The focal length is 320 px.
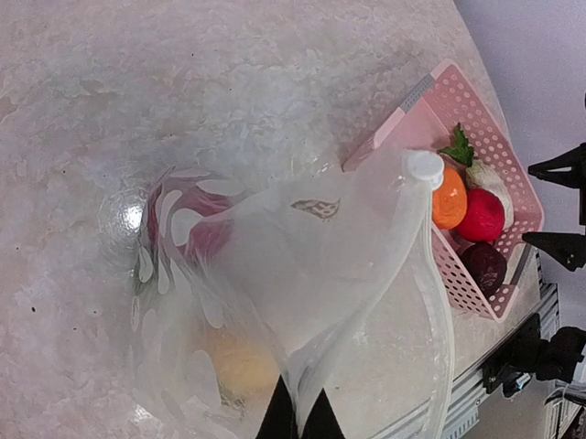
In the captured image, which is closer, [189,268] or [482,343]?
[189,268]

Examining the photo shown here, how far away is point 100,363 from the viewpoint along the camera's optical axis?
258mm

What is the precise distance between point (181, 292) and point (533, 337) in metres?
0.581

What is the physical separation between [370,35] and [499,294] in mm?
410

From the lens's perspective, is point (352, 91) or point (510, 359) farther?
point (510, 359)

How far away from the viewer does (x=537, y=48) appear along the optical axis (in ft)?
1.468

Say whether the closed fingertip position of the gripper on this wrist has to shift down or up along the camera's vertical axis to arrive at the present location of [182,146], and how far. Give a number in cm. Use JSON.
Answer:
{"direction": "up", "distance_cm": 12.5}

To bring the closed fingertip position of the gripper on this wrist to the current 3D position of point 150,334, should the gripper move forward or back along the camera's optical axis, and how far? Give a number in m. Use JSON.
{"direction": "forward", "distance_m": 0.186}

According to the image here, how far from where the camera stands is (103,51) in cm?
28.2

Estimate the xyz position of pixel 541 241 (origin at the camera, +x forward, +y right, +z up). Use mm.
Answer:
(273, 262, -23)

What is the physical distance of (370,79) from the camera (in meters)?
0.400

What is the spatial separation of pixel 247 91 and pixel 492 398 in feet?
2.061

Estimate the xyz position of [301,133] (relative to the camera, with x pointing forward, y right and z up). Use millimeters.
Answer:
(356, 9, 97)

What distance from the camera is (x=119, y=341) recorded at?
26.9cm

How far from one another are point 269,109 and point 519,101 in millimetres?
546

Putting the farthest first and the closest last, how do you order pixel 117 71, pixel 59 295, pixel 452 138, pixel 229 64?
1. pixel 452 138
2. pixel 229 64
3. pixel 117 71
4. pixel 59 295

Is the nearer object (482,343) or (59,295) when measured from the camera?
(59,295)

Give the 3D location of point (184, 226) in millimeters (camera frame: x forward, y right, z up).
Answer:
(301, -106, -6)

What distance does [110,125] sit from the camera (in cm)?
28.3

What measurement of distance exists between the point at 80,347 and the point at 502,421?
0.708 meters

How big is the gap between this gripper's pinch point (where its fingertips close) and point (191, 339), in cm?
21.8

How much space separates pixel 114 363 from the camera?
0.264 m

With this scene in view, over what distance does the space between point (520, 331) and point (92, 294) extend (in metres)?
0.668

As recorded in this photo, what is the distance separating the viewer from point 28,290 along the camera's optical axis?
0.239 metres

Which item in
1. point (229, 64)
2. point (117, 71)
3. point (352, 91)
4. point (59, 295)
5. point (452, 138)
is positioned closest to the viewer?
point (59, 295)

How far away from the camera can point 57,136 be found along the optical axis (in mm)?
261

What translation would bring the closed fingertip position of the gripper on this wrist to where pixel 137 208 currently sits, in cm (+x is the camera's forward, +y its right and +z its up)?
(19.4, -15.2, 6.3)
